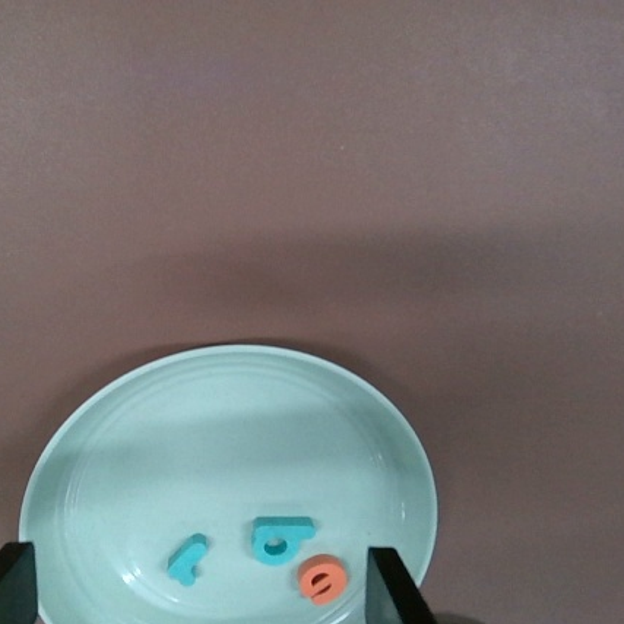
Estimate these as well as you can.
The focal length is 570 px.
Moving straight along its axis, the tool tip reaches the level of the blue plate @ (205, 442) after 11.3 cm.
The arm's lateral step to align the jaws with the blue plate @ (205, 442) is 0.7 cm left.
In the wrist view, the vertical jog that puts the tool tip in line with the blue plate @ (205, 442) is 0.3 cm up.
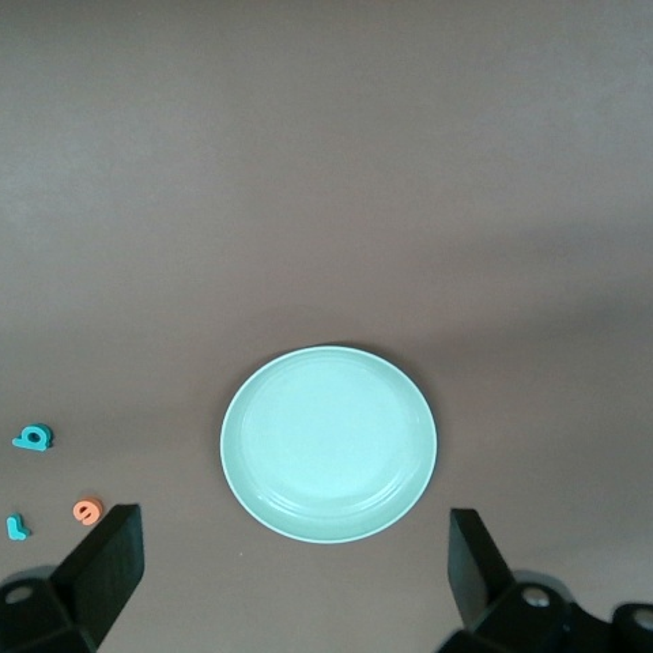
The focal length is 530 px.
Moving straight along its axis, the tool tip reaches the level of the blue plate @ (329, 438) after 33.3 cm.
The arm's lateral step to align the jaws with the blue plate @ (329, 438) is 0.9 cm right.
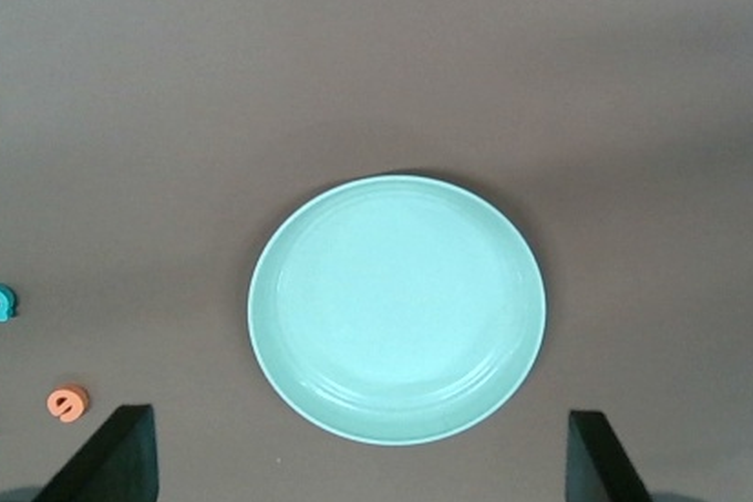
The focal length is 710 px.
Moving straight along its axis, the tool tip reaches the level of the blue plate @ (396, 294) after 32.2 cm.
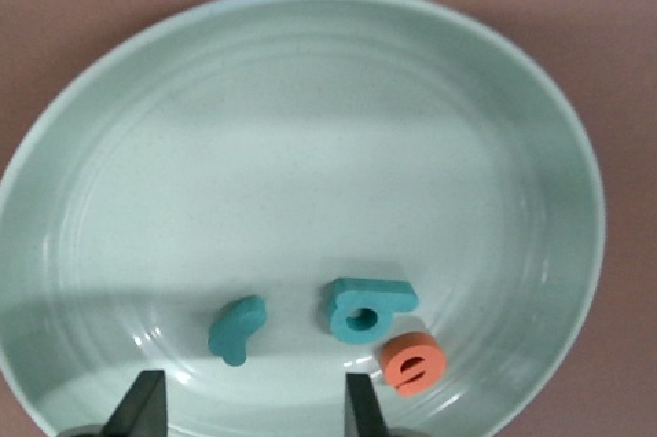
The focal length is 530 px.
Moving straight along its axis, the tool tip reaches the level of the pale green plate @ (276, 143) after 1.5 cm.
